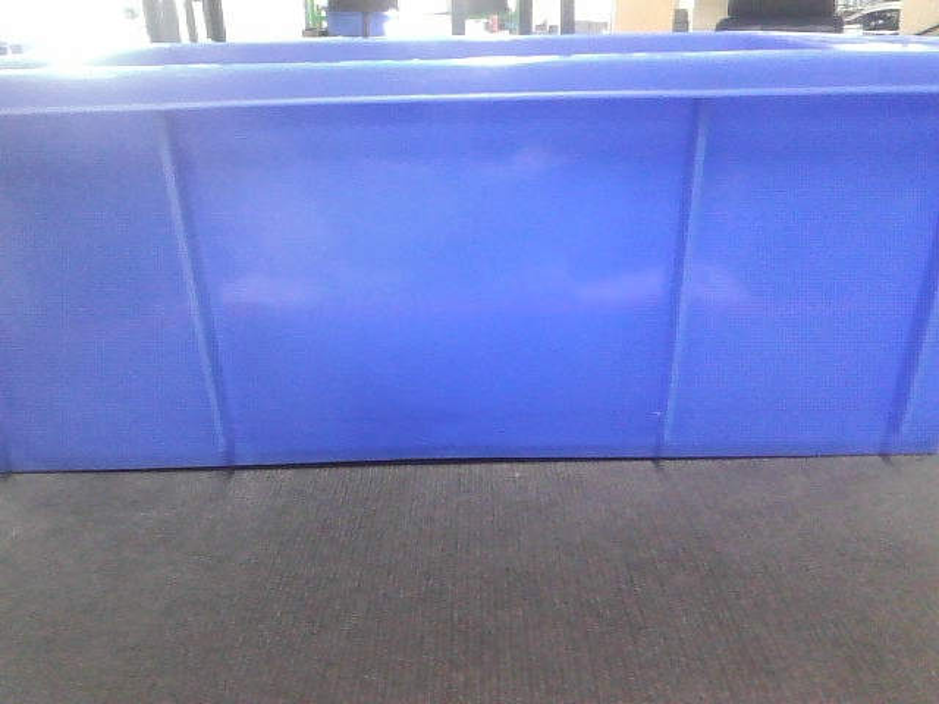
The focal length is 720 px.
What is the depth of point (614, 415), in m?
0.316
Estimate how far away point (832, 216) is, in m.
0.283
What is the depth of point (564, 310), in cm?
29.4
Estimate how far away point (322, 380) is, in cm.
30.7
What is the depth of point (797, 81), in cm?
24.8
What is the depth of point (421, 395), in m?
0.312
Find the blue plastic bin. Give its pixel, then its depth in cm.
(304, 250), 28.3 cm
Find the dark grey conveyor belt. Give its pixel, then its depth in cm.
(793, 580), 25.8 cm
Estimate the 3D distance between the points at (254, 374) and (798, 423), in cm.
24.0
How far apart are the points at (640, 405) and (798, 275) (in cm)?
8.4
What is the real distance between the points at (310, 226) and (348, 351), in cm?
5.4
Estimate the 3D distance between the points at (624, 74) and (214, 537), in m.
0.234
